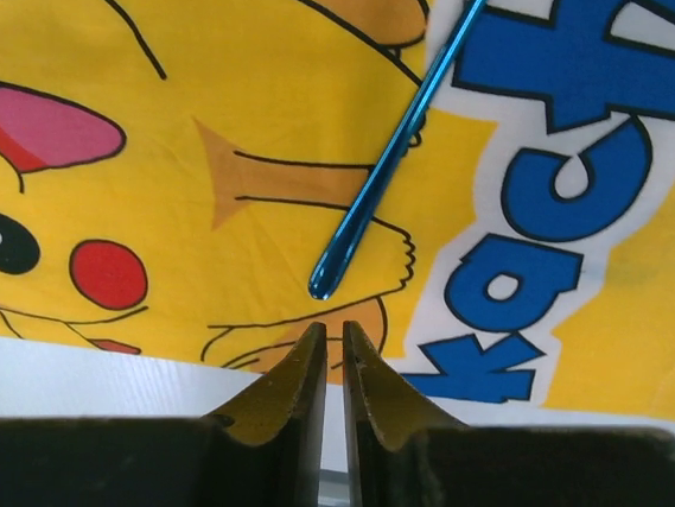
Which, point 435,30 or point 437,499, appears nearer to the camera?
point 437,499

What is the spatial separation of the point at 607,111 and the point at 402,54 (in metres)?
0.06

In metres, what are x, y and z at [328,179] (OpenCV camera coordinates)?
(-0.003, -0.024, 0.153)

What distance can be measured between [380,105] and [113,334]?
155 mm

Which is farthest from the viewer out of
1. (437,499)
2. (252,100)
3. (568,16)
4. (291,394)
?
(252,100)

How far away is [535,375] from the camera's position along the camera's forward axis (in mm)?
195

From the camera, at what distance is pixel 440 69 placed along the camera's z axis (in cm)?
12.8

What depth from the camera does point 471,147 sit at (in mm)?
142

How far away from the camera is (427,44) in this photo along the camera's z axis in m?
0.13

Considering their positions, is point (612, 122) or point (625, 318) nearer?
point (612, 122)

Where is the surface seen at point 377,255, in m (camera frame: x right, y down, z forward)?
(0.015, 0.001, 0.168)

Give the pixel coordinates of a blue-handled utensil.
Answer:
(399, 144)

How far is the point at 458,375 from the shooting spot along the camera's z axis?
0.20 metres

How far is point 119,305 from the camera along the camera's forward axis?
0.644 ft

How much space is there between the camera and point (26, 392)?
244 mm

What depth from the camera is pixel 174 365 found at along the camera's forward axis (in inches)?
8.51

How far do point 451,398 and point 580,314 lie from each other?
6.9 centimetres

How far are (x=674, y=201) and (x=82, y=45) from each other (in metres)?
0.19
